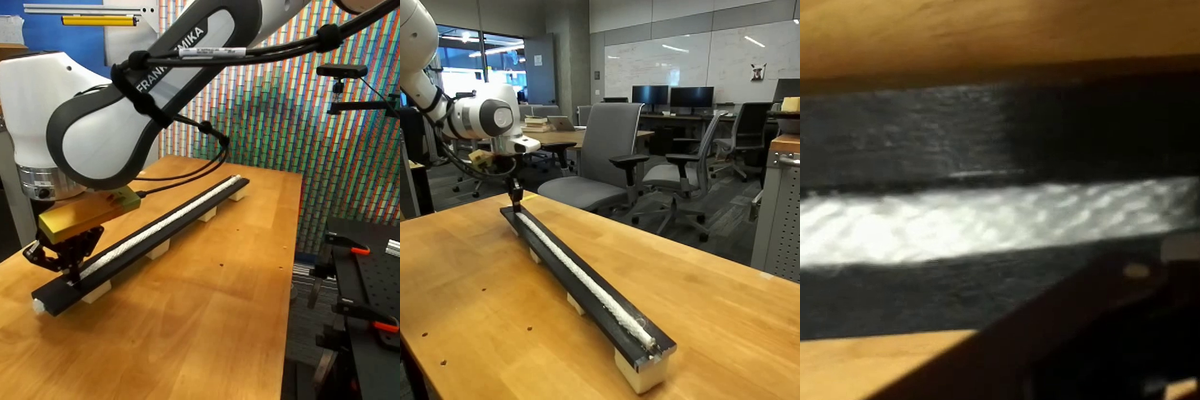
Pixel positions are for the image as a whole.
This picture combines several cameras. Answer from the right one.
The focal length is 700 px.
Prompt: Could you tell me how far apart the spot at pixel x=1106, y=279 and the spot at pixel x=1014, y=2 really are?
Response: around 110 mm

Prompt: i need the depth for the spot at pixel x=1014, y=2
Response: around 201 mm

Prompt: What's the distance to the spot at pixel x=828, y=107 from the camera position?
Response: around 167 mm

